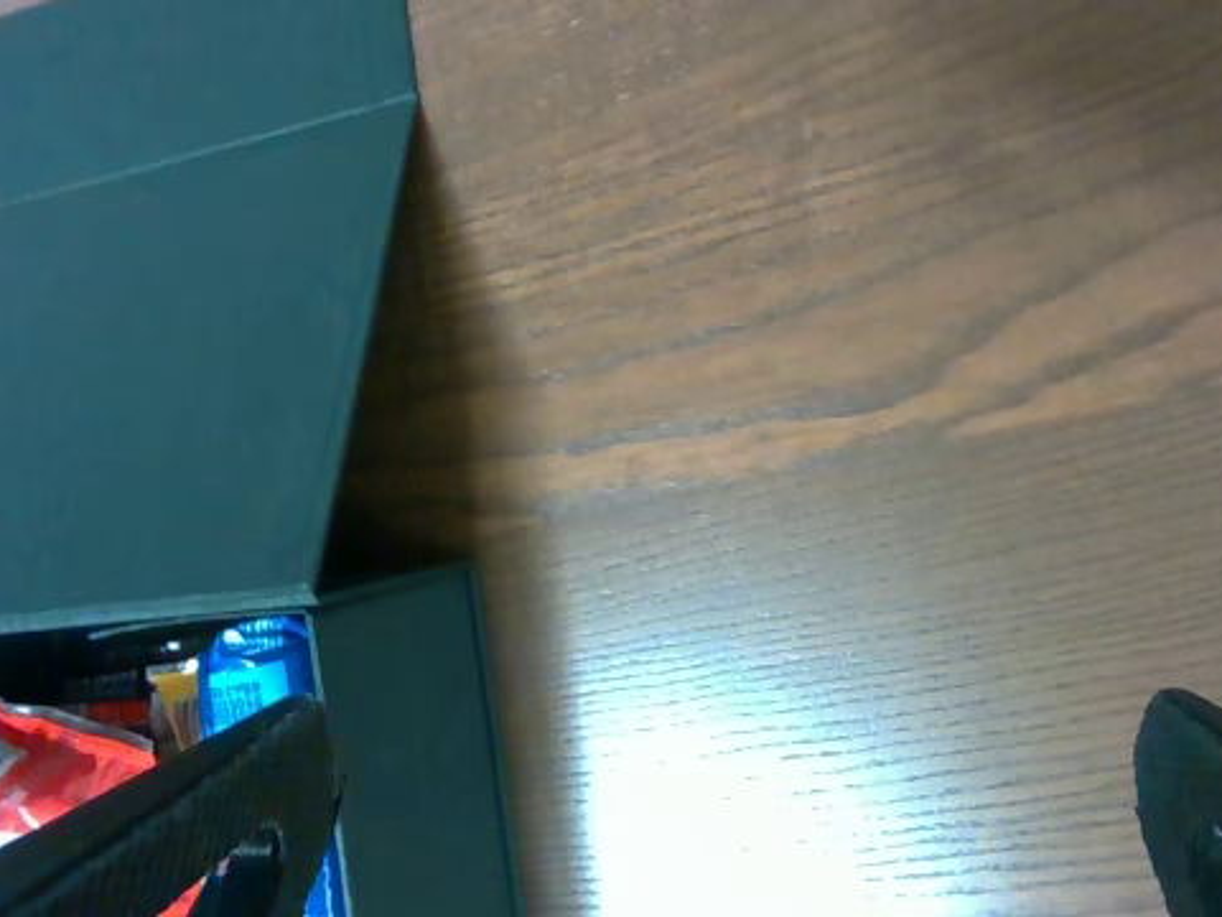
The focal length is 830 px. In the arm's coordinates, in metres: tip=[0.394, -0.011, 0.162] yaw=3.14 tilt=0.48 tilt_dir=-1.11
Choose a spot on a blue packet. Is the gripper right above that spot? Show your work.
Blue packet: at (258, 658)
Where the gripper would land: (849, 566)
Offset right in the image ≈ -0.152 m
Offset up in the image ≈ -0.020 m
Image right, in the arm's axes = (cos(yaw), sin(yaw)) = (cos(3.14), sin(3.14)) = (-1.000, 0.002)
Image up, in the arm's axes = (-sin(yaw), cos(yaw)) = (-0.002, -1.000)
Move = offset right · image right + offset up · image up = -0.152 · (-1.000, 0.002) + (-0.020) · (-0.002, -1.000) = (0.152, 0.020) m
Target = tip + move = (0.394, -0.011) + (0.152, 0.020) = (0.546, 0.009) m
Length of the move = √(0.152² + 0.020²) = 0.153 m
Lined up (within 0.02 m)? 0.153 ≥ 0.02, so no
